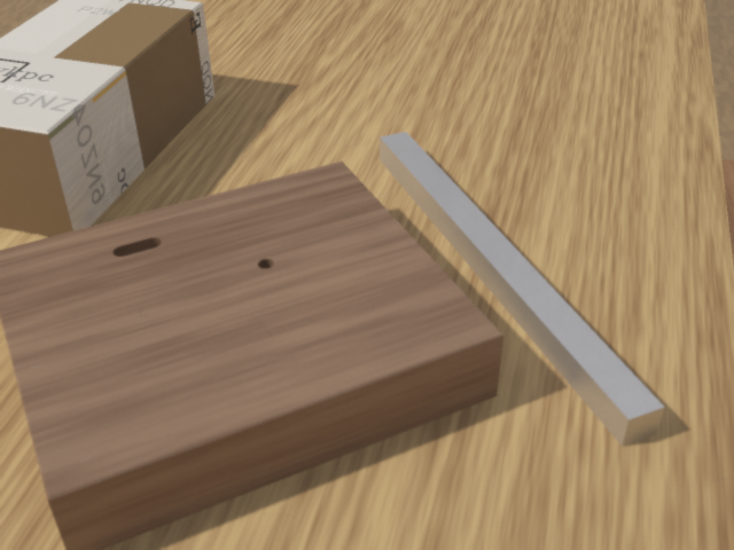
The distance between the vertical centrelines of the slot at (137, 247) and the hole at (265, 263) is 4.4 cm.
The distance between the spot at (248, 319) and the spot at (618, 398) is 11.0 cm.
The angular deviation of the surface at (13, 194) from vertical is 0°.
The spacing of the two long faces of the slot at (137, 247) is 0.6 cm.
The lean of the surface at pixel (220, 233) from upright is 90°.
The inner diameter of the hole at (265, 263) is 0.5 cm.
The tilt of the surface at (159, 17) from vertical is 90°.
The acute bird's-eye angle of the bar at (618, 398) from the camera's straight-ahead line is 22°.
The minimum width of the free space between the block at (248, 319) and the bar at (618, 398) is 2.3 cm.
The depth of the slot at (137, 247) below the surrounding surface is 0.4 cm.
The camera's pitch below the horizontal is 38°.
